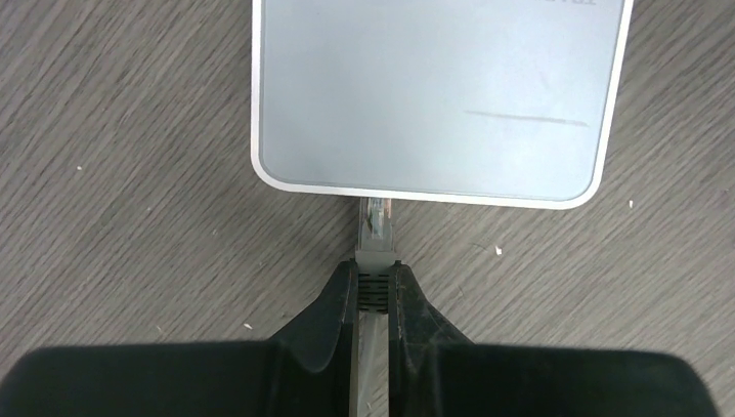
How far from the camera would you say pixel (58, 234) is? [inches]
Estimated at 6.1 inches.
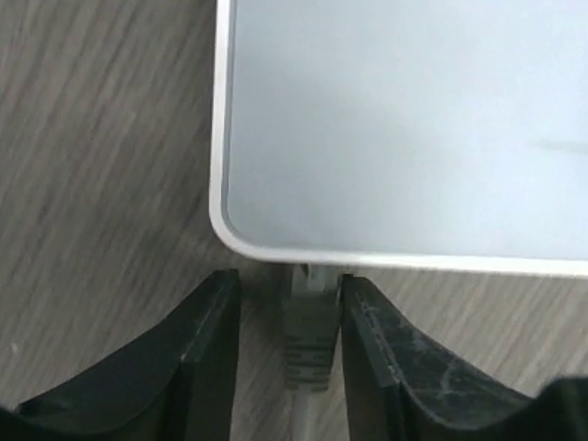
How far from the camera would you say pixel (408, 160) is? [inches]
Estimated at 4.9 inches.
